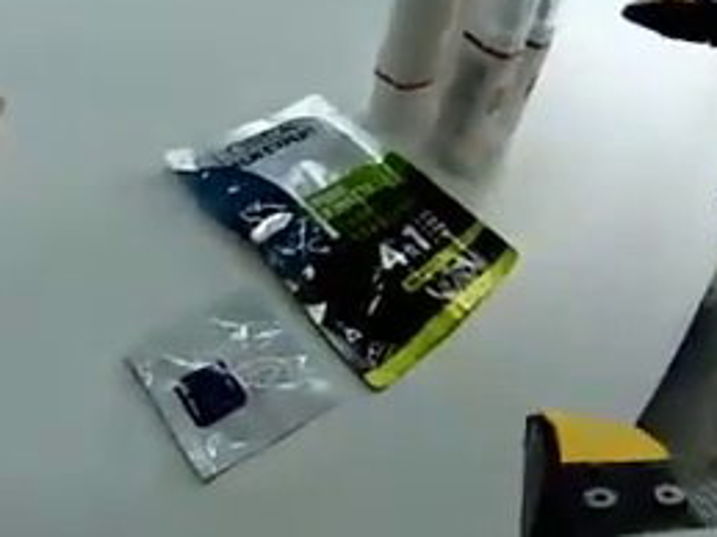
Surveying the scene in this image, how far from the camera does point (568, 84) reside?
47.1 cm

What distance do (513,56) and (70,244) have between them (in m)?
0.243

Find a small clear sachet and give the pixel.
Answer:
[228,386]

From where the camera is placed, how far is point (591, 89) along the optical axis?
0.477 meters

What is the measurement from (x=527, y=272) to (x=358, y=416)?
0.428 feet

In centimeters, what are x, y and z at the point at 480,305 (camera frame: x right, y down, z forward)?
(6.1, 2.0, 28.6)

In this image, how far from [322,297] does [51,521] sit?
0.479 ft

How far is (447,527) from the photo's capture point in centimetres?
21.2

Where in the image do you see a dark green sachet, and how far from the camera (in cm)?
[352, 233], 28.6 cm

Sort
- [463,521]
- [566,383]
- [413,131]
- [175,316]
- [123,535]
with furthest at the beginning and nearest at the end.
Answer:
1. [413,131]
2. [566,383]
3. [175,316]
4. [463,521]
5. [123,535]

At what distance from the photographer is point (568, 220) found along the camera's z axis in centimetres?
34.9

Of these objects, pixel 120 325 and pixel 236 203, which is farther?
pixel 236 203

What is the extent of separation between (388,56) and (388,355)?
0.576ft

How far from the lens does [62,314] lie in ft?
0.720

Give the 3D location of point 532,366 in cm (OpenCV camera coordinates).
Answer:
(8.6, 4.9, 27.1)

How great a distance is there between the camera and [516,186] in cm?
35.4

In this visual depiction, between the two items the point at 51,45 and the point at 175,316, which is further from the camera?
the point at 51,45

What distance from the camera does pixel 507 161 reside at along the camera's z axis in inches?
14.57

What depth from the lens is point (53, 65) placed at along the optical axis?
0.319m
